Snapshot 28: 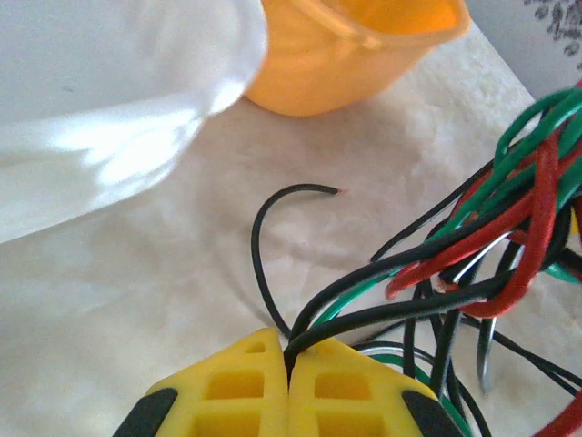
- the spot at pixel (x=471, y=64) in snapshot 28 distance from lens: 36.5 cm
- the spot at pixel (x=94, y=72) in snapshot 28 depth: 14.2 cm
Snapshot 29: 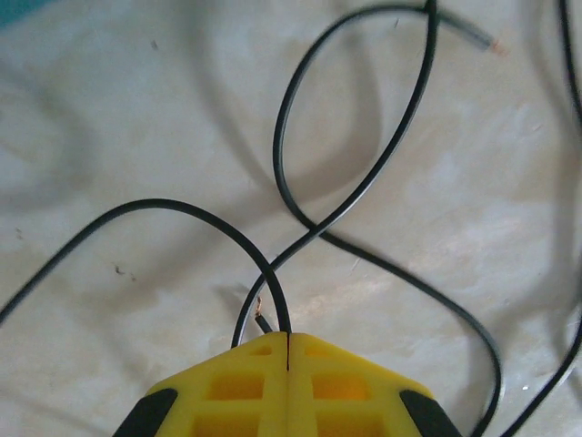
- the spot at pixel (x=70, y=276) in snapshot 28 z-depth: 11.1 cm
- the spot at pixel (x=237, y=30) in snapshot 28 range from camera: 10.5 cm
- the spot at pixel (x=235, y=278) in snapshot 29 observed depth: 13.4 cm
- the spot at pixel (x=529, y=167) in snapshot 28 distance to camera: 7.4 cm
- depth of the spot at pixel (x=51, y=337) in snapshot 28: 10.2 cm
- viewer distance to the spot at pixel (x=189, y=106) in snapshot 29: 12.0 cm
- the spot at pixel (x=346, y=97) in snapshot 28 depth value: 19.0 cm
